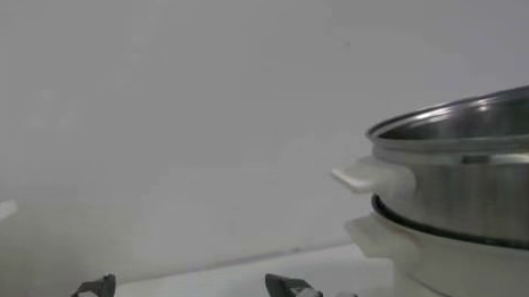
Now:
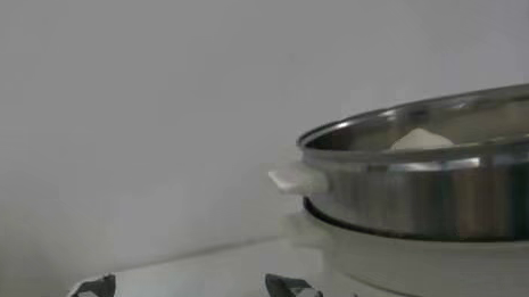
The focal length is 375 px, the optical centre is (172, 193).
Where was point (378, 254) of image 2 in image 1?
[484, 267]
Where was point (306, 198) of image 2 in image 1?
[376, 199]
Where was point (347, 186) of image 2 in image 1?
[438, 182]
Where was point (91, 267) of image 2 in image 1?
[123, 274]
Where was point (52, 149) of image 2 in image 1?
[85, 148]
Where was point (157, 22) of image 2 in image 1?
[198, 11]
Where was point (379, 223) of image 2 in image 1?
[488, 229]
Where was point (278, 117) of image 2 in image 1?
[329, 114]
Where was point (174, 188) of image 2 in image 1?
[213, 190]
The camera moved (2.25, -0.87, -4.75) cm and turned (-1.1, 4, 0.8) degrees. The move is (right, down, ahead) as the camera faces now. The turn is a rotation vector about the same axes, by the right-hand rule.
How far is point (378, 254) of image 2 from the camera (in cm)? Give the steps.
In image 1: (484, 267)
Lens distortion: small
Without the rotation = (484, 267) rotated by (1.1, -4, -0.8) degrees = (442, 252)
Shift in x = 442 - 378 = 64 px
Pixels from centre = 442 - 172 = 270 px
Depth = (focal length · move right - pixels from centre · move ahead) / shift = (375 · 2.25 - 270 · (-4.75)) / 64 = (843.75 - (-1282.5)) / 64 = 2126.25 / 64 = 33.2 cm
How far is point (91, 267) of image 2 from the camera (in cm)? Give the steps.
In image 1: (123, 274)
Lens distortion: small
Without the rotation = (123, 274) rotated by (1.1, -4, -0.8) degrees = (97, 268)
Shift in x = 97 - 91 = 6 px, too small to triangulate
Depth by eye ≈ 76.2 cm
